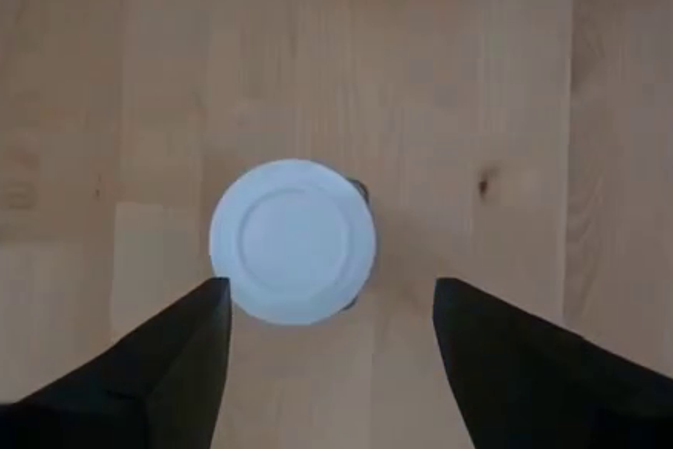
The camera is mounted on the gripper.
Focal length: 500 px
The white-lidded jar sits 130 mm from the camera.
A gripper closing on the white-lidded jar needs an opening of about 44 mm.
